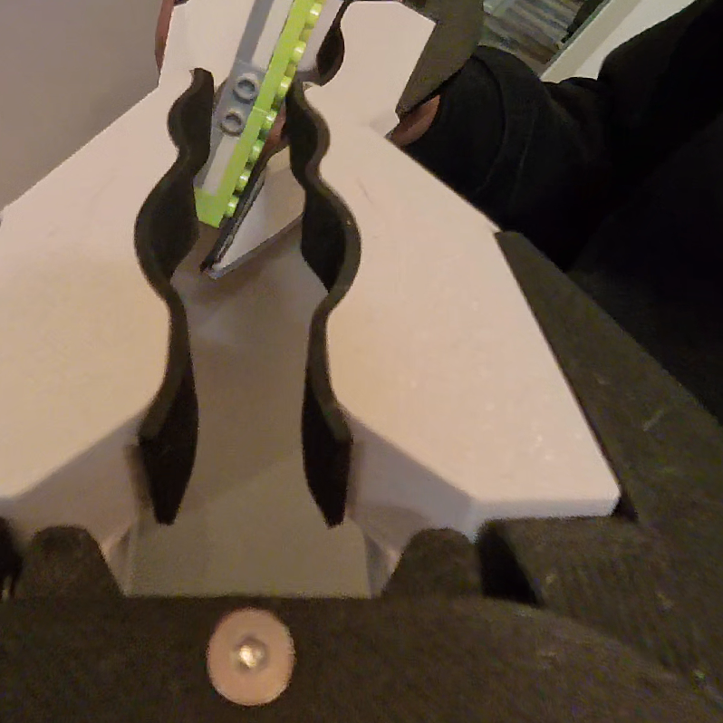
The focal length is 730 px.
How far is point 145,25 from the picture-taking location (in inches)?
12.46

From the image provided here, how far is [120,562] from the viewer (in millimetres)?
174

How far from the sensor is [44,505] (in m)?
0.066

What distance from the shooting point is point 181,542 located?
0.188 m

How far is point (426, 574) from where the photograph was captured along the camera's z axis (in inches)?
2.61

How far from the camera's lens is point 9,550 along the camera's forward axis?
6.5cm

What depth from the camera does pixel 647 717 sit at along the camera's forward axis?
59mm

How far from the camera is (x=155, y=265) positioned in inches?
3.54
